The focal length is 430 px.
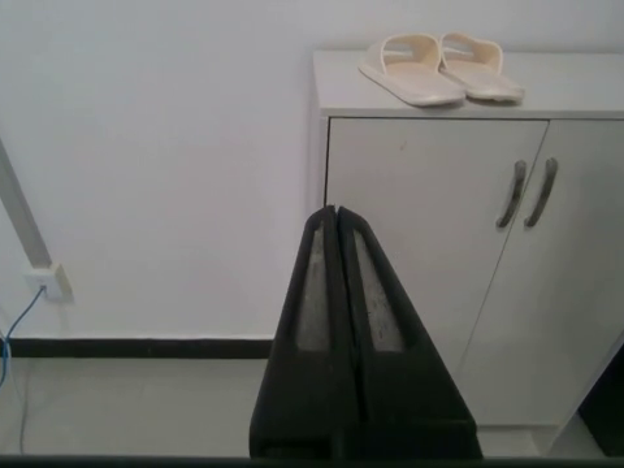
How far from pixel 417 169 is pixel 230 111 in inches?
12.71

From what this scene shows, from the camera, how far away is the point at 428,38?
0.450 m

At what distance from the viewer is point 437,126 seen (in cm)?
40.0

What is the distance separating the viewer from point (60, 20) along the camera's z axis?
1.790 feet

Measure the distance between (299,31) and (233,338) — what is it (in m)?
0.606

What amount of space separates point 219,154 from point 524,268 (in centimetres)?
45.6

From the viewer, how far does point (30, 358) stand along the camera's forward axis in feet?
2.893

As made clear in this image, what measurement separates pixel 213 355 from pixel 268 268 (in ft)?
0.863

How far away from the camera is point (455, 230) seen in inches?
18.53

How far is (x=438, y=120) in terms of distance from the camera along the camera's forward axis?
0.397m

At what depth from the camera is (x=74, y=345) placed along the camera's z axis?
2.844 feet

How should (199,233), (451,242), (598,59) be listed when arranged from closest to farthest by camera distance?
(451,242)
(598,59)
(199,233)

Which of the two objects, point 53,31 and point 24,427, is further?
point 24,427

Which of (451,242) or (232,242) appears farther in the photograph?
(232,242)

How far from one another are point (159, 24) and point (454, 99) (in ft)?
1.328

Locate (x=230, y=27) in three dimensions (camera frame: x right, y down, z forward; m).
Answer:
(-0.109, -0.275, 0.565)

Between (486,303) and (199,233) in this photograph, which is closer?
(486,303)

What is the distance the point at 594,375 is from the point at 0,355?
1116 mm

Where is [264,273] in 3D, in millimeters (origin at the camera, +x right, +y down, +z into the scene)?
(-91, 75, 797)

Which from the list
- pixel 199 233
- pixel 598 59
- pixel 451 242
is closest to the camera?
pixel 451 242

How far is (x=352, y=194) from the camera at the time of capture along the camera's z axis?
43.1cm

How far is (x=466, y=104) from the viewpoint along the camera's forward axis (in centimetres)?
40.1

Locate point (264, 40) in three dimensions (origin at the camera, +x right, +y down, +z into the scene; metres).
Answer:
(-0.065, -0.262, 0.577)
